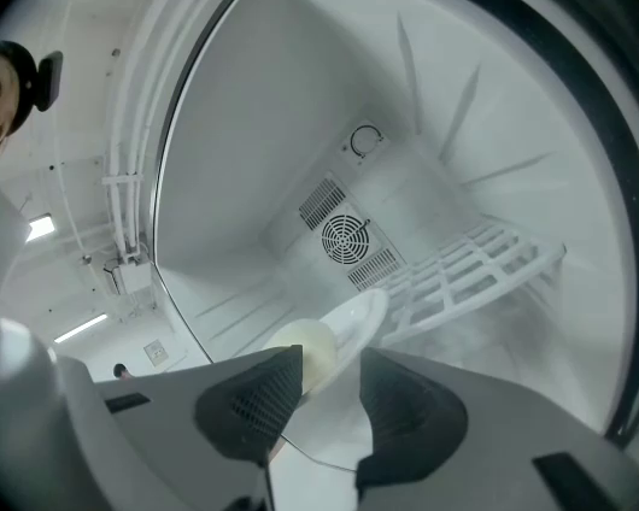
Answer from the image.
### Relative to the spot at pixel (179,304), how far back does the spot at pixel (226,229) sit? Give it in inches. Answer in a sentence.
It's 2.3 inches farther away.

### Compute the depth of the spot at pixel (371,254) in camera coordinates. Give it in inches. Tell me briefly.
Close to 10.9 inches.

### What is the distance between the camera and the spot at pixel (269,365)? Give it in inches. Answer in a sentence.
It's 3.3 inches away.

